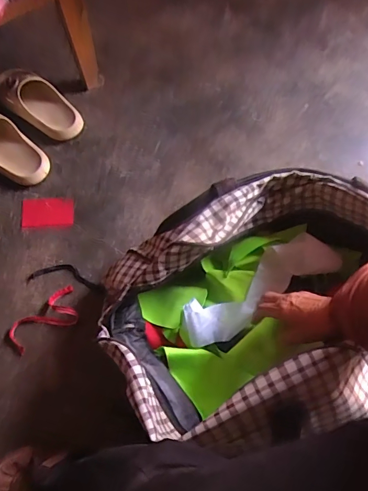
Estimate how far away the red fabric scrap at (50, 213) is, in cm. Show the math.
Endpoints: (21, 214), (74, 213)
Physical size: about 10.5 cm
Apparent size = sqrt((74 - 21)^2 + (214 - 213)^2) = 53 px
Focal length: about 410 px
Distance from the camera = focal length * physical size / apparent size = 410 * 10.5 / 53 = 81.2 cm
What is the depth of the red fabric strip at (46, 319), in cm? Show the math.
Endpoints: (9, 345), (73, 307)
Physical size: about 13.0 cm
Apparent size = sqrt((73 - 9)^2 + (345 - 307)^2) = 74 px
Distance from the camera = focal length * physical size / apparent size = 410 * 13.0 / 74 = 72.0 cm
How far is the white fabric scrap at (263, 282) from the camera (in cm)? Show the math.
Endpoints: (182, 336), (325, 244)
Physical size: about 26.8 cm
Apparent size = sqrt((325 - 182)^2 + (336 - 244)^2) = 170 px
Distance from the camera = focal length * physical size / apparent size = 410 * 26.8 / 170 = 64.6 cm
